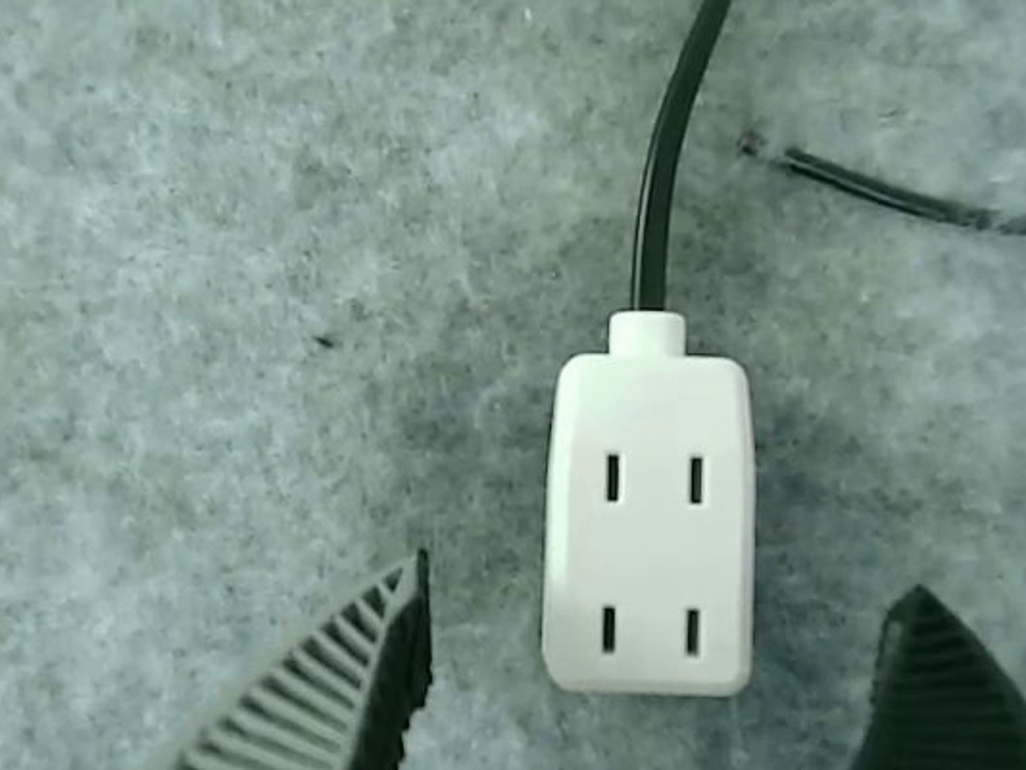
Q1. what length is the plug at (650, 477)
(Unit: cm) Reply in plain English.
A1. About 5.2 centimeters, I think.

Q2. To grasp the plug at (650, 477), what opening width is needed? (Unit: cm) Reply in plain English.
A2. It measures about 2.8 centimeters.

